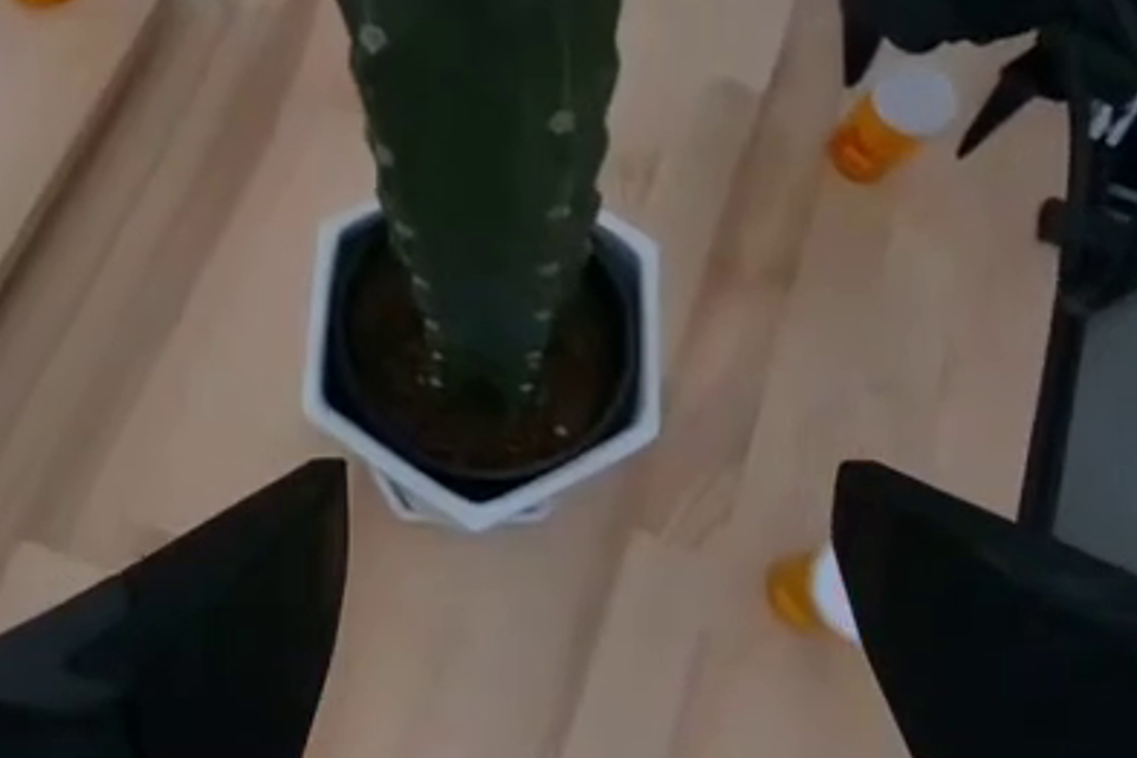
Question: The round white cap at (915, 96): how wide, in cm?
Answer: I'd put it at 4.1 centimetres.

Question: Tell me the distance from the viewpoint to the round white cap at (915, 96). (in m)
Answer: The depth is 0.489 metres.

